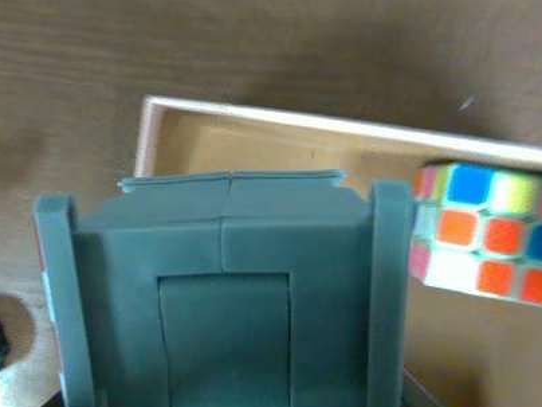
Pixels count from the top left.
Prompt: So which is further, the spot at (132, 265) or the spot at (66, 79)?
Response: the spot at (66, 79)

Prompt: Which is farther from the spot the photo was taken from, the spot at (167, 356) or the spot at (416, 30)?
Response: the spot at (416, 30)

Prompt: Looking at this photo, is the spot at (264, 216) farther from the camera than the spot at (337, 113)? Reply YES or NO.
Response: NO

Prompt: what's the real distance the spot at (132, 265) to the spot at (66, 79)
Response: approx. 260 millimetres

